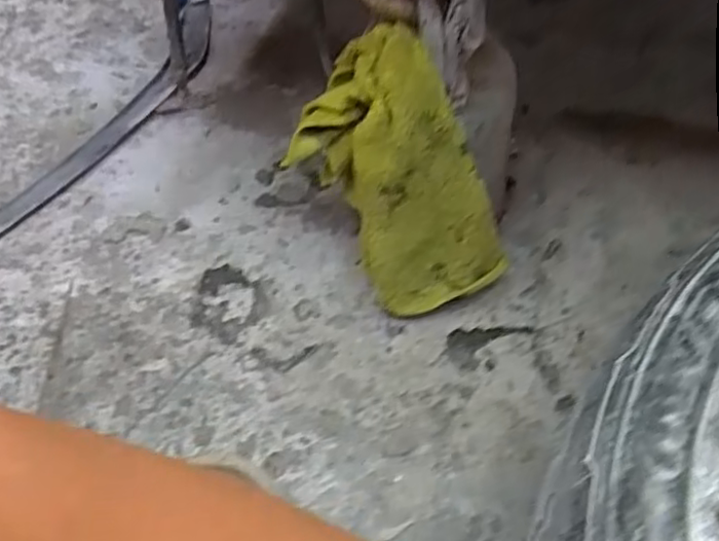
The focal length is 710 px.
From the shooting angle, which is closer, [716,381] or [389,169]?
[716,381]

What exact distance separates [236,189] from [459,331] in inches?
12.15

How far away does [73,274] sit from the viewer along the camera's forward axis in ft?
2.46

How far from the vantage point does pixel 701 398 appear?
1.136 feet

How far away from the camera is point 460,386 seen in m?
0.65

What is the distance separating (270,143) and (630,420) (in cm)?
59.7

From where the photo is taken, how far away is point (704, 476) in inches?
12.96

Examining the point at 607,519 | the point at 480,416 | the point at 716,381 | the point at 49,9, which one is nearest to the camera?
the point at 607,519

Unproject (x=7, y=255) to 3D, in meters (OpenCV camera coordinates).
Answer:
(-0.381, -0.016, 0.770)

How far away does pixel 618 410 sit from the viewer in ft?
1.17

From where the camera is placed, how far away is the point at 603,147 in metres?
0.82

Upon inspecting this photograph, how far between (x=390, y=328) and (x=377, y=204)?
0.15 meters

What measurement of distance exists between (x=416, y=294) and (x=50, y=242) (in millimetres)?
409

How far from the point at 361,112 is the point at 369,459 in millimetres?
290

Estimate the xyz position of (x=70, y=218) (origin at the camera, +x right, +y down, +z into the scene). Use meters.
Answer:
(-0.326, -0.058, 0.801)

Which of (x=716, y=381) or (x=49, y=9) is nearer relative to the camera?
(x=716, y=381)

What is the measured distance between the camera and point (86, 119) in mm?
893

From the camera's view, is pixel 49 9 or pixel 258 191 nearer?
pixel 258 191

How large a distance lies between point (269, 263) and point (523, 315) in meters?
0.26

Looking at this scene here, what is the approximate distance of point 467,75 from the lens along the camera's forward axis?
57.0 cm

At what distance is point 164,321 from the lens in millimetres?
702

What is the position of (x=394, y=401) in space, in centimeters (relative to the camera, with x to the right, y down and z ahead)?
(3.2, 11.8, 63.9)

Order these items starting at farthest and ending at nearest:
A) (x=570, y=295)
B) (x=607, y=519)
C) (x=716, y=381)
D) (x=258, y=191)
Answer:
(x=258, y=191), (x=570, y=295), (x=716, y=381), (x=607, y=519)
